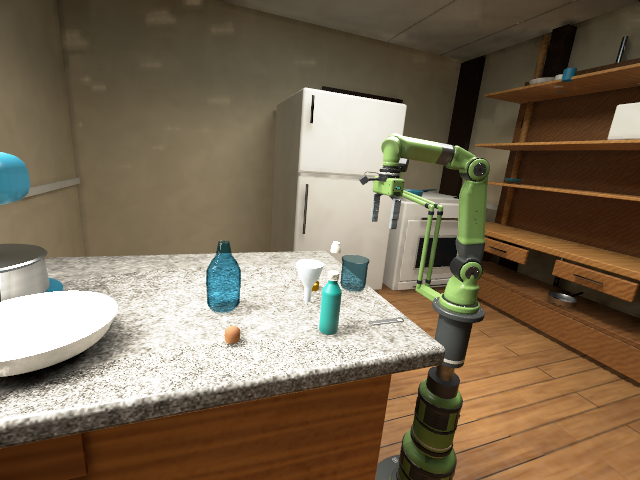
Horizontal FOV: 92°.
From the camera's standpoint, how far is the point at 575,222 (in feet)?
10.099

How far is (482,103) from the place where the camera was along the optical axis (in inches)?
170.03

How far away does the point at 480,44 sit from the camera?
3947mm

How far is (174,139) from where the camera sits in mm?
3562

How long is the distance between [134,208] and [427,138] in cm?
409.5

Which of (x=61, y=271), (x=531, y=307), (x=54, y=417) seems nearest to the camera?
(x=54, y=417)

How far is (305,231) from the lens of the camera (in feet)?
10.139

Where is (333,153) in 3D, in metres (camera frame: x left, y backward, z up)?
(-0.129, -2.983, 0.829)

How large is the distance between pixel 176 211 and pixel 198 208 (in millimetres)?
252

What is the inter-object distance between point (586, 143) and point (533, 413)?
2101 millimetres

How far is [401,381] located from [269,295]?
145.2 cm

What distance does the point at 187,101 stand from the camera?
11.517 feet

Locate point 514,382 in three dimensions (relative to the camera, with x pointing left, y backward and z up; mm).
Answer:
(-1369, -2190, -1003)

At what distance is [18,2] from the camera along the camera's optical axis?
232.2cm

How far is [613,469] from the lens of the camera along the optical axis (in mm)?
1582

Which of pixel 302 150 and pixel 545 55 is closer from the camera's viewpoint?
pixel 302 150

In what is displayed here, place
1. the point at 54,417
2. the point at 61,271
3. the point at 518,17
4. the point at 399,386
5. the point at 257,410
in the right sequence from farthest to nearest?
the point at 518,17
the point at 399,386
the point at 61,271
the point at 257,410
the point at 54,417

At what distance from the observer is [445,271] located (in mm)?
3756

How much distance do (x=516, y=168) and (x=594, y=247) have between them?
1.169m

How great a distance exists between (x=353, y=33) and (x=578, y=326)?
397.7cm

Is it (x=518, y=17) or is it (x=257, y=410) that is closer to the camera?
(x=257, y=410)

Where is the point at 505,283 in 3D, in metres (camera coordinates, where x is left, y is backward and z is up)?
(-1.931, -3.240, -0.453)

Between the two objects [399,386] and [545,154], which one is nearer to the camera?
[399,386]
